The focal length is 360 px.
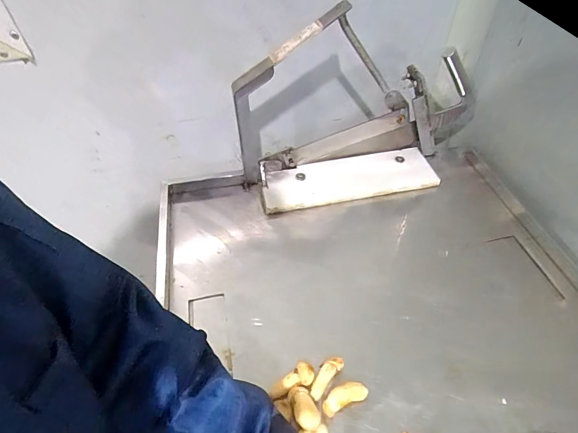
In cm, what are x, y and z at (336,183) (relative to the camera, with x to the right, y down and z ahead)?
(8.6, -5.9, 65.7)

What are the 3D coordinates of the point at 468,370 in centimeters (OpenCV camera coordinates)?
(22.5, 19.3, 45.0)

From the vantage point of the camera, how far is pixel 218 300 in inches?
20.60

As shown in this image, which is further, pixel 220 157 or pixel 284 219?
pixel 220 157

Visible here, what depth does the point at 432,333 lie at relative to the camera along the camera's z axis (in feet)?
1.582

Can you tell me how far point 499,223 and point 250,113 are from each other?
47.6cm

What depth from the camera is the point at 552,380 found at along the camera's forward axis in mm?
422

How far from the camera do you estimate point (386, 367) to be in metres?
0.459

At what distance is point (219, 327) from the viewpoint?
1.624ft

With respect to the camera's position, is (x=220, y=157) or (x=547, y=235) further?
(x=220, y=157)

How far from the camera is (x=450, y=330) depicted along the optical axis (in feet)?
1.583

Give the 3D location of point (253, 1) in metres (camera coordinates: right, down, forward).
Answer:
(-0.050, -0.298, 0.505)

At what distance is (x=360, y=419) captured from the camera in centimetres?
41.8

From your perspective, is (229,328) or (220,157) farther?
(220,157)

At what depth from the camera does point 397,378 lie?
450 mm

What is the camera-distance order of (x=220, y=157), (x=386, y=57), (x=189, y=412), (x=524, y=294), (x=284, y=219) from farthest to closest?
(x=386, y=57) > (x=220, y=157) > (x=284, y=219) > (x=524, y=294) > (x=189, y=412)

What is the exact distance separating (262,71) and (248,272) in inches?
11.62

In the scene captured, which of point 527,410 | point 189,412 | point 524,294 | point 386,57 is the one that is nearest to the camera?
point 189,412

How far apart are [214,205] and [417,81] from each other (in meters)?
0.400

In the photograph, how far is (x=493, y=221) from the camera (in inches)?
23.04

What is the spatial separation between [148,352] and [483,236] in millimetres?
530

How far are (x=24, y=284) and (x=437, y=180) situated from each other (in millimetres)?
611

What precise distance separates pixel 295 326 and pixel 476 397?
23.3 cm
